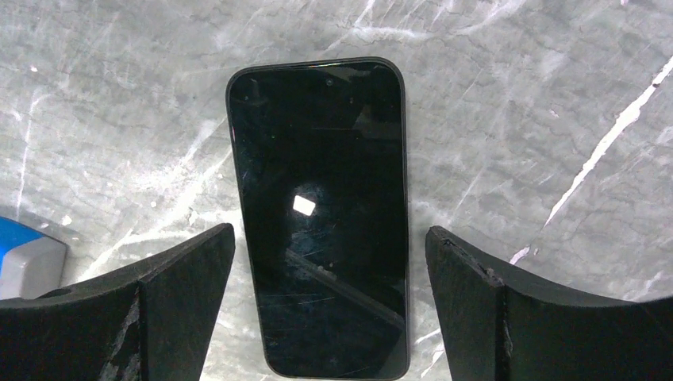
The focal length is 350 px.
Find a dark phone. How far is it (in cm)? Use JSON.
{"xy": [316, 111], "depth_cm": 13.6}
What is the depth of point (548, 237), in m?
0.148
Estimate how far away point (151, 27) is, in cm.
14.4
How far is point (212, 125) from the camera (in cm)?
15.1
